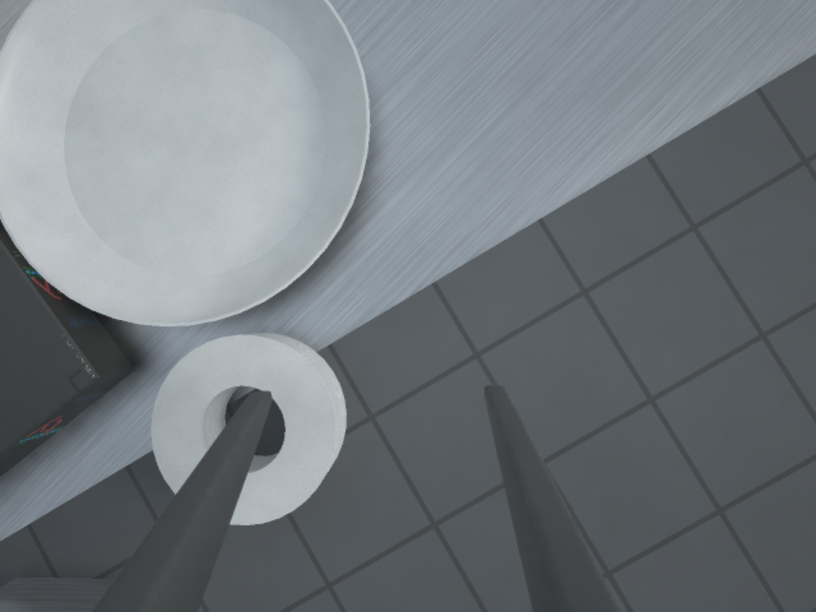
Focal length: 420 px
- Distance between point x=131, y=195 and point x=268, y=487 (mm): 132mm
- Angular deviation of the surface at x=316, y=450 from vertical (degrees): 90 deg
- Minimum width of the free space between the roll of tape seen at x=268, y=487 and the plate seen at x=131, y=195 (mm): 7mm
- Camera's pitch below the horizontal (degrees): 87 deg
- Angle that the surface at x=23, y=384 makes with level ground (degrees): 0 deg
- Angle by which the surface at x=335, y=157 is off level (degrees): 26 deg
